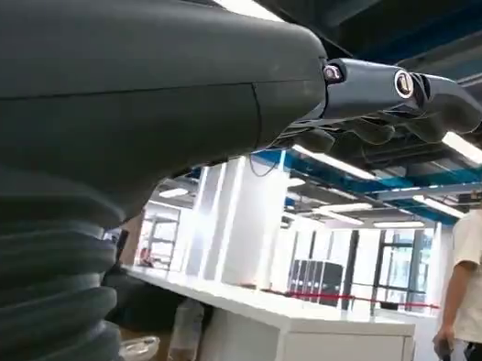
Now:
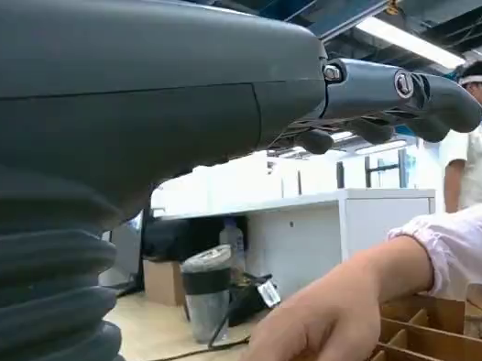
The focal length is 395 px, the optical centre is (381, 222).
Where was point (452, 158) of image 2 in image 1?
[463, 258]
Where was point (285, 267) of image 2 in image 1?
out of view
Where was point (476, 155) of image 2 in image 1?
out of view
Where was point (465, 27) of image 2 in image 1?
out of view
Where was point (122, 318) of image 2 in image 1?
out of view
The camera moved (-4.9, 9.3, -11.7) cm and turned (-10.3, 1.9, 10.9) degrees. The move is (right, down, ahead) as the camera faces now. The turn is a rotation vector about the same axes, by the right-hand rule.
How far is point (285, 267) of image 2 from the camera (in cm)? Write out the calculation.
In image 1: out of view, so can't triangulate
Depth by eye ≈ 101.7 cm
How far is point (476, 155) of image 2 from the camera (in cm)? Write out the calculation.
In image 1: out of view, so can't triangulate
Depth by eye ≈ 191.0 cm
